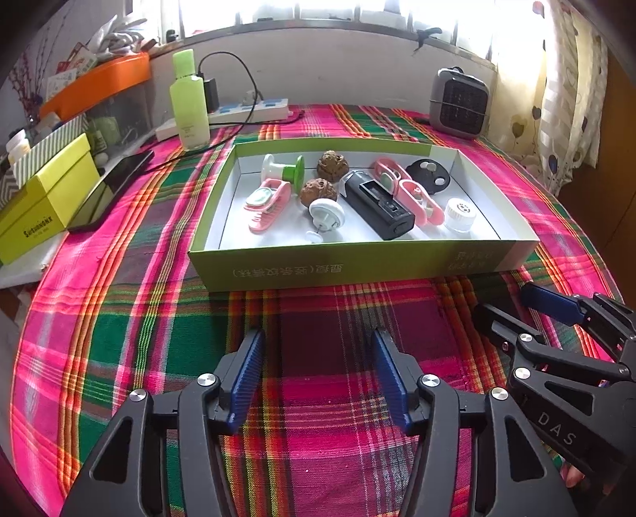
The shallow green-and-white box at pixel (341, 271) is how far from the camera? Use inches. Approximately 5.4 inches.
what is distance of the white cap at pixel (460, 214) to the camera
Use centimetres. The camera is 16.8 centimetres from the white cap at pixel (460, 214).
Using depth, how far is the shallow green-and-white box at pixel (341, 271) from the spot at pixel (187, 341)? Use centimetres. 9.8 centimetres
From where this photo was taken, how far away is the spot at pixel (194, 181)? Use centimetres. 23.0 centimetres or so.
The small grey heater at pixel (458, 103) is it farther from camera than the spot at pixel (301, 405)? Yes.
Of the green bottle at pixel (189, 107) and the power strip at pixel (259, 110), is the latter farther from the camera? Yes.
